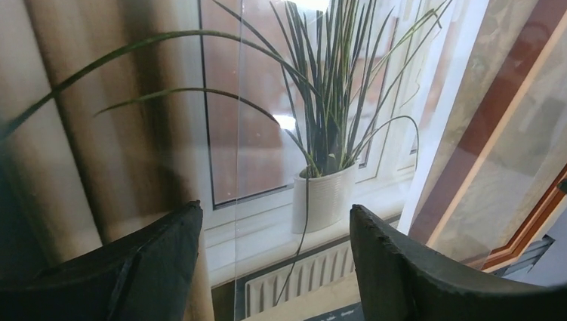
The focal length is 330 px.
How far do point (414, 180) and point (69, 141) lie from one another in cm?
22.7

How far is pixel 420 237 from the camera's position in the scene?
31.5 centimetres

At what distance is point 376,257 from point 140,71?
10.4 cm

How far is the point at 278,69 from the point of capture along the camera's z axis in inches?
5.62

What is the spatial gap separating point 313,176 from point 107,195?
107 millimetres

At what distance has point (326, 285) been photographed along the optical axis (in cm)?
27.0

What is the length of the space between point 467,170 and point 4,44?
1.063 ft

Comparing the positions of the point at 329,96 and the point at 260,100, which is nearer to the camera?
the point at 260,100

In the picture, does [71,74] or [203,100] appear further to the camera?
[203,100]

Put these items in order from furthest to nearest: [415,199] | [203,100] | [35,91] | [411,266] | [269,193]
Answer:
[415,199]
[269,193]
[203,100]
[35,91]
[411,266]

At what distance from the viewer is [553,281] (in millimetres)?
662

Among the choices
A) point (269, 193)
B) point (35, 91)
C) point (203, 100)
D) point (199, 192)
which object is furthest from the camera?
point (269, 193)

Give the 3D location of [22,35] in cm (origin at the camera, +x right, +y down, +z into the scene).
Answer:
(-7.8, -3.7, 9.8)

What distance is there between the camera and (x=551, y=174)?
1.425ft

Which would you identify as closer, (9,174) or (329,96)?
(9,174)

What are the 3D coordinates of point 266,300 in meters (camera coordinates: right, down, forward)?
(-0.012, 0.101, 0.235)

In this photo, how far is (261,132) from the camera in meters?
0.155

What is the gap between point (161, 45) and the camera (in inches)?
4.61

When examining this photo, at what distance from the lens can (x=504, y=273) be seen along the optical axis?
0.602m

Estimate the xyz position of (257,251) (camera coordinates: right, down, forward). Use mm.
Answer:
(-16, 57, 203)

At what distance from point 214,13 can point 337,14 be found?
0.182ft

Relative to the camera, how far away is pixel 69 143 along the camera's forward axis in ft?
0.389

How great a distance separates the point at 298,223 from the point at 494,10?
7.24 inches
